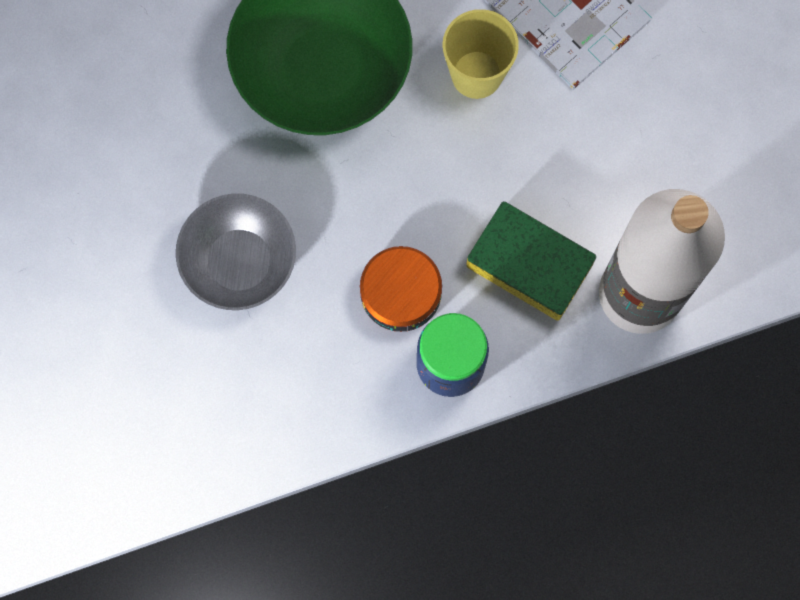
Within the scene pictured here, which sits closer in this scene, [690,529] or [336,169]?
[336,169]

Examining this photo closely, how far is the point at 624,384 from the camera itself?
2.330 m

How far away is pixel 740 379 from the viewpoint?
7.650ft

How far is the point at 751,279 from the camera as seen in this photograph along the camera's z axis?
173.7 cm

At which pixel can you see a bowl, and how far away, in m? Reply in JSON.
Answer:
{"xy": [319, 60], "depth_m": 1.787}

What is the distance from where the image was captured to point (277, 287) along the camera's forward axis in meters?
1.705

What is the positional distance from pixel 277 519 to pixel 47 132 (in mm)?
736

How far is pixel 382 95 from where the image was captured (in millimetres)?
1753

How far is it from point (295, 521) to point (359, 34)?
0.780 metres

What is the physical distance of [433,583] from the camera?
2270mm

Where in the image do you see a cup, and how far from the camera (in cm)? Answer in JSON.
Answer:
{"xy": [479, 51], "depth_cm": 178.8}

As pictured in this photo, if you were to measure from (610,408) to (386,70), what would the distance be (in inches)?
29.49

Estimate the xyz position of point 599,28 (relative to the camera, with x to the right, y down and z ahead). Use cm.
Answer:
(21.5, -29.3, 178.9)

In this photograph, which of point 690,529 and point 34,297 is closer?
point 34,297

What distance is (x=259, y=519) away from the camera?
229.0cm

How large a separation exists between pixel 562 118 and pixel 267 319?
15.05 inches

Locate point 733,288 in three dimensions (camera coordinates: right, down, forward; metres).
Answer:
(0.349, -0.012, 1.735)

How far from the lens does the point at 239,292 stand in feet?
5.672

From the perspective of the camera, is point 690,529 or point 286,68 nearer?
point 286,68
